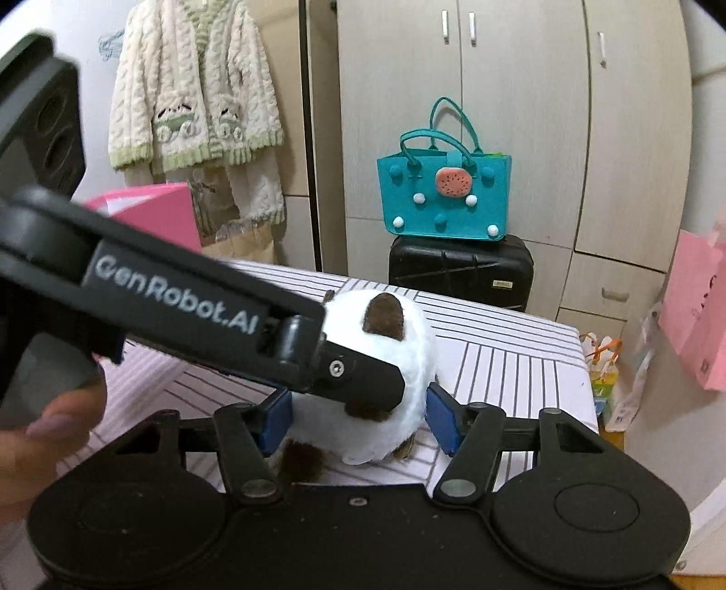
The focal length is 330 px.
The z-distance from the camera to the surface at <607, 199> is 69.6 cm.
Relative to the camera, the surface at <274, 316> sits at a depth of 6.8 cm.
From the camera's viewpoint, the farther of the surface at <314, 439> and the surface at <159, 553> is the surface at <314, 439>.
